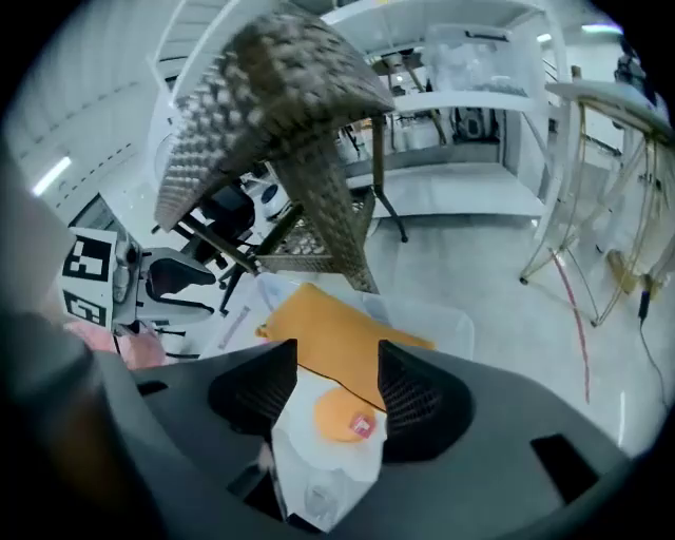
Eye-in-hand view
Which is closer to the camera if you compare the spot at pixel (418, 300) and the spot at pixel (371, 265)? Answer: The spot at pixel (418, 300).
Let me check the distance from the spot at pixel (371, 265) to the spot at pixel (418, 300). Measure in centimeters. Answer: 28.3 centimeters.
